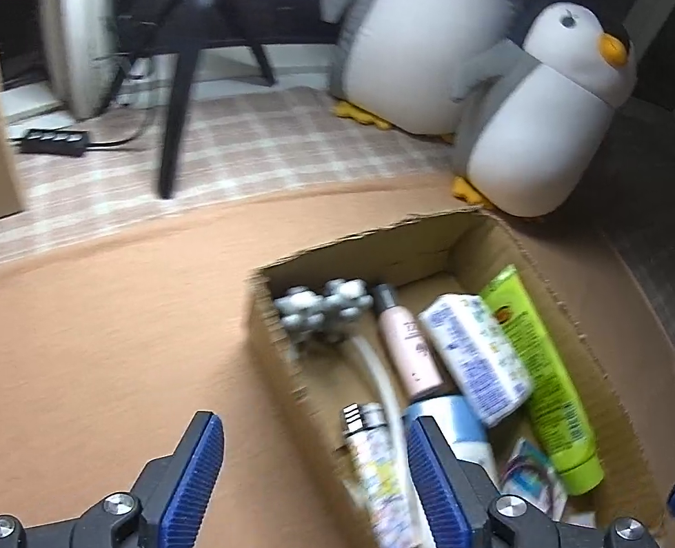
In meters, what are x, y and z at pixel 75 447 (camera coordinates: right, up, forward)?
(-0.149, -0.097, 0.195)

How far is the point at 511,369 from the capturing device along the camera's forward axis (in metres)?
0.244

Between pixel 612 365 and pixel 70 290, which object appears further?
pixel 612 365

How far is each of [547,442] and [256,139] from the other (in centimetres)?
35.5

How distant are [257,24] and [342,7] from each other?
0.368ft

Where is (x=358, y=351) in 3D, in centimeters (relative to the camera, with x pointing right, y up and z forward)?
(1.4, -5.0, 27.6)

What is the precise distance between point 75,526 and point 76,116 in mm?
397

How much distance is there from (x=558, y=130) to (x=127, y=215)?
370 mm

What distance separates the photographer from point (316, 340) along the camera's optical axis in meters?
0.274

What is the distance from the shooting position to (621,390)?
0.337 meters

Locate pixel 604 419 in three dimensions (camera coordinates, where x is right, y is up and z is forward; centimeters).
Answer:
(18.9, -9.6, 24.5)

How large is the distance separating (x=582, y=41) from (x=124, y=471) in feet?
1.516

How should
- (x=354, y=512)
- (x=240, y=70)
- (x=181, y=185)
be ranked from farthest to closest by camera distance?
(x=240, y=70)
(x=181, y=185)
(x=354, y=512)

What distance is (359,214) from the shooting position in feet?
1.160

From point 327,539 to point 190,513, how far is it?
16.6cm

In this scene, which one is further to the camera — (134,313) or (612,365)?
(612,365)

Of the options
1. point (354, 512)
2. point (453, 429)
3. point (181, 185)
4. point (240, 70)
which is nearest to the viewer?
point (354, 512)

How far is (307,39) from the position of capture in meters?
0.489

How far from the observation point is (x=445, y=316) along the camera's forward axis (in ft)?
0.847

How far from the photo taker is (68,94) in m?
0.315

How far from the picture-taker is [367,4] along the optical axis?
1.260ft

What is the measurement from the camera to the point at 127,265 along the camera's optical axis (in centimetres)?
27.1

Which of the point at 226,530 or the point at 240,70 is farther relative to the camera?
the point at 240,70
